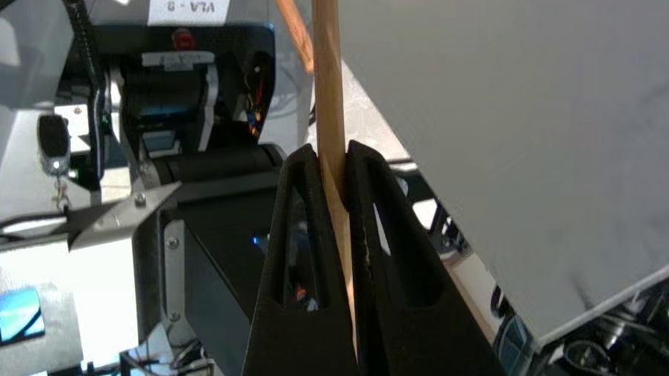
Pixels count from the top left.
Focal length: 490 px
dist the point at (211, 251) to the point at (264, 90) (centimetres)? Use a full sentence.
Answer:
The point at (211, 251) and the point at (264, 90) are 45.0 centimetres apart.
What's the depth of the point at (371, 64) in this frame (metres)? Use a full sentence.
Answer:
The camera is separated from the point at (371, 64) by 0.220 metres.
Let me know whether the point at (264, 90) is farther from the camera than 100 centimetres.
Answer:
no
